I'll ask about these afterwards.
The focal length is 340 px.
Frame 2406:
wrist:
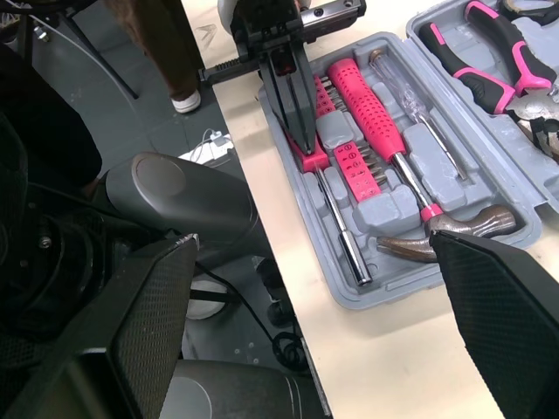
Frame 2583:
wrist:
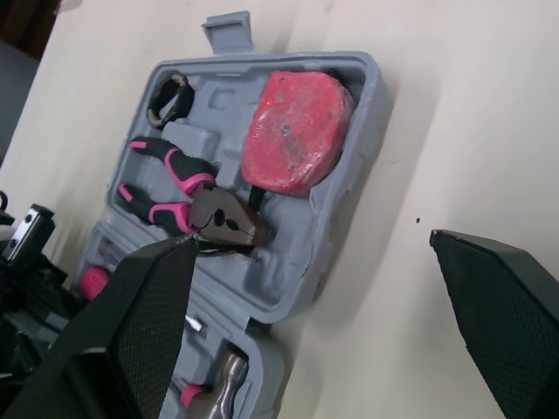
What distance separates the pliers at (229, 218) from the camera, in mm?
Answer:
174
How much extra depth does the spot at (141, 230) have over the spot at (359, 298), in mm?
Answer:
88
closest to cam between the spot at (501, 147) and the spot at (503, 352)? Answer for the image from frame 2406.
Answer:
spot at (503, 352)
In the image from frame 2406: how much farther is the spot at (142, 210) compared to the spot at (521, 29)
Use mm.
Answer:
107
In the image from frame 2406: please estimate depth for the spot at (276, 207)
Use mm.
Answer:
250
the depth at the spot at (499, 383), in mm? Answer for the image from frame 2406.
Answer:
72
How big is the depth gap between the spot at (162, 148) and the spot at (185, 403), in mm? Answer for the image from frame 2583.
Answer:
60
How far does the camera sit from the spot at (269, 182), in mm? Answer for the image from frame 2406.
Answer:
261
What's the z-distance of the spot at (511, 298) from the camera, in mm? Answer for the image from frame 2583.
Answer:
67
